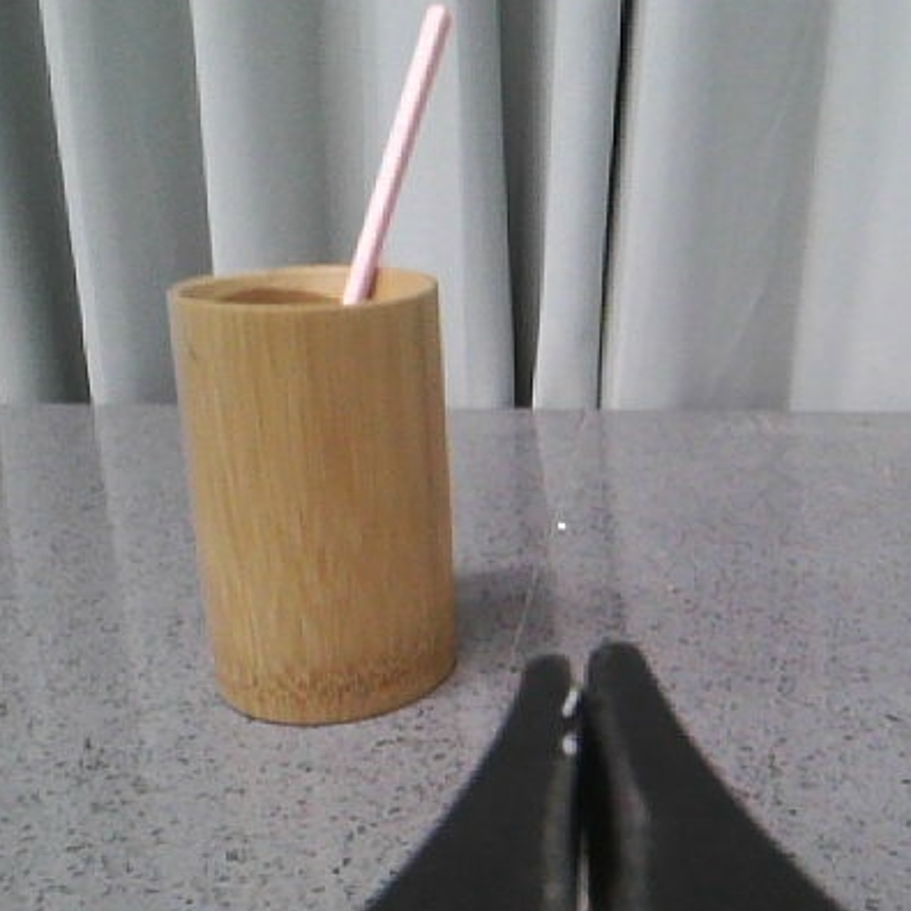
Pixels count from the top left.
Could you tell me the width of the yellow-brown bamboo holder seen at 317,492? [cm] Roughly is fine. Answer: 8cm
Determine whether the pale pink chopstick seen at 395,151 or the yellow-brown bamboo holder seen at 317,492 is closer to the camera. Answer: The yellow-brown bamboo holder
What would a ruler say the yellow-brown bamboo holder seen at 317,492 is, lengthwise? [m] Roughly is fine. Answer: 0.15m
